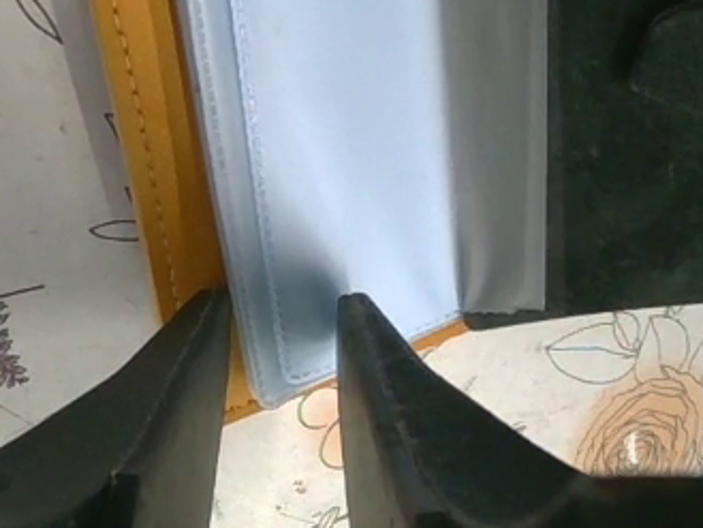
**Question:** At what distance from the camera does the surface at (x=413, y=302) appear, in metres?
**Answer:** roughly 0.160 m

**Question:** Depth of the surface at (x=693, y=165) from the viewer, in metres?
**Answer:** roughly 0.155 m

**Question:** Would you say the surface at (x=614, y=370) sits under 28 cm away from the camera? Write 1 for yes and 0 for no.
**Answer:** 1

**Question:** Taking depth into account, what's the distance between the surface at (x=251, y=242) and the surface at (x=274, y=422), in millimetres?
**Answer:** roughly 41 mm

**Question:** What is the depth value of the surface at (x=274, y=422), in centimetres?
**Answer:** roughly 16.7 cm

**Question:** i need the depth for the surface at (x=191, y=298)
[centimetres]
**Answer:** roughly 14.1 cm

